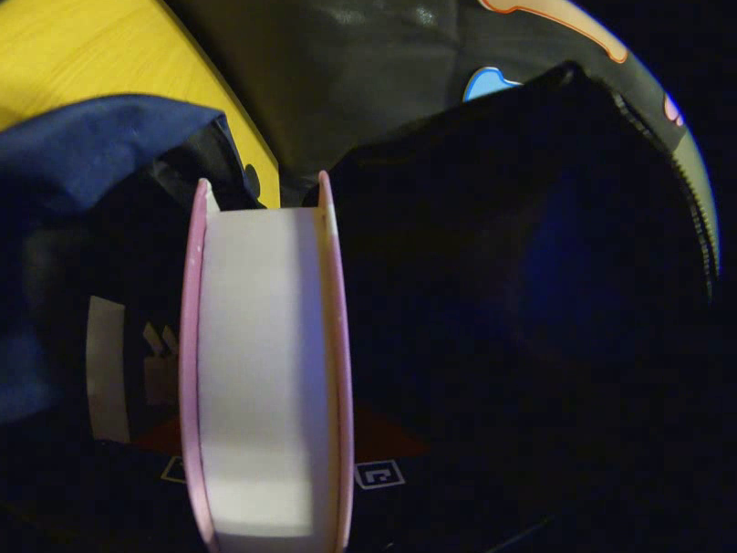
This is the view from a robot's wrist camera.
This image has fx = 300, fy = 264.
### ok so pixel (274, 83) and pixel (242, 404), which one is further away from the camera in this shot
pixel (274, 83)

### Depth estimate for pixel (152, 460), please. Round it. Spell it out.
six centimetres

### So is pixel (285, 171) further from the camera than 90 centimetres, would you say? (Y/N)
N

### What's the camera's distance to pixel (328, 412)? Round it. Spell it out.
seven centimetres

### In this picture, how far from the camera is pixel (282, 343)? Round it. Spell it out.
seven centimetres

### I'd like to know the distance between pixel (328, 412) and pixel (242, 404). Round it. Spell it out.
two centimetres

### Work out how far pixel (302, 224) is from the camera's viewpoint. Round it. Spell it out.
nine centimetres

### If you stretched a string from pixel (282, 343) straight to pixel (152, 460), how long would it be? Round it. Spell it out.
seven centimetres

